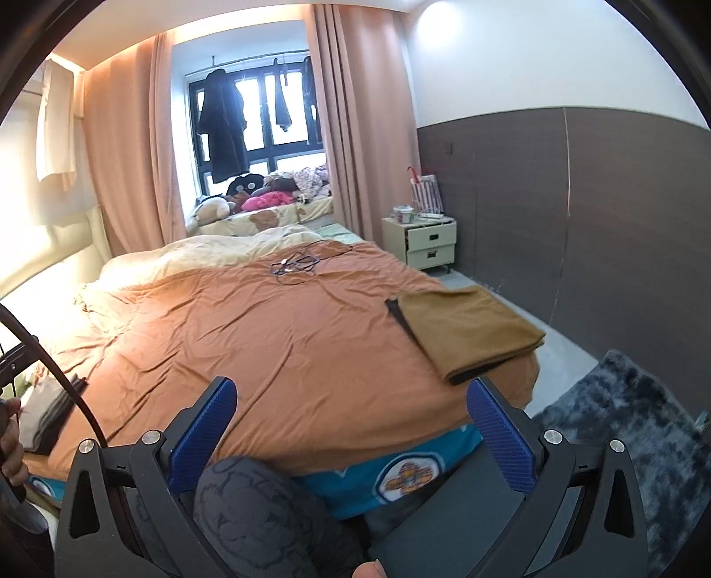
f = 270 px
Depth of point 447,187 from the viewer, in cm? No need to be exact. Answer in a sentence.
Relative to the camera, point 447,187 sits at a depth of 188 cm.
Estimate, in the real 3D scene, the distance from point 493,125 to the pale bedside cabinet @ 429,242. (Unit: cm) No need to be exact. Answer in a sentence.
From point 493,125 to the pale bedside cabinet @ 429,242 it is 93 cm.
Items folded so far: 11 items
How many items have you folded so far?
11 items
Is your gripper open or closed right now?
It is open.
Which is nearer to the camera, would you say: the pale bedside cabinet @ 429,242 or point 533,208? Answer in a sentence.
Between the pale bedside cabinet @ 429,242 and point 533,208, the one more in the foreground is point 533,208.
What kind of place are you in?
You are in a bedroom with a large bed in front of a curtained window.
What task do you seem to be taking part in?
Tidying or folding things in a bedroom.
